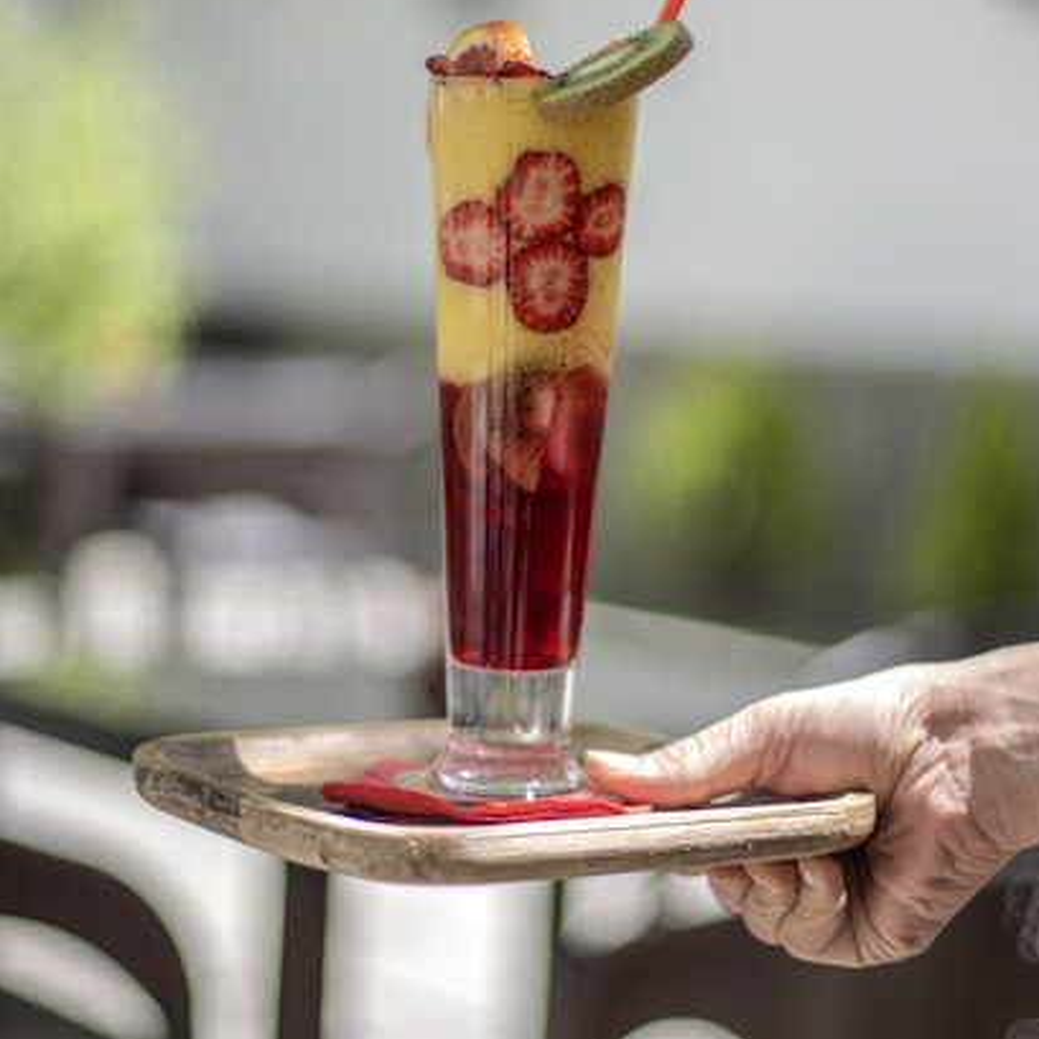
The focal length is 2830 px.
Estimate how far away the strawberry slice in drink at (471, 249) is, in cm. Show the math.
Opposite edges: (473, 199), (474, 287)
Physical size ≈ 4.7 cm
Size in the image = sqrt((474 - 473)^2 + (287 - 199)^2) = 88 px
Depth = focal length * physical size / size in the image = 2830 * 4.7 / 88 = 151.1 cm
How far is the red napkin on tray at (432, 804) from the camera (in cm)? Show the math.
Opposite edges: (324, 784), (644, 808)
Physical size ≈ 16.8 cm
Size in the image = sqrt((644 - 324)^2 + (808 - 784)^2) = 321 px
Depth = focal length * physical size / size in the image = 2830 * 16.8 / 321 = 148.1 cm
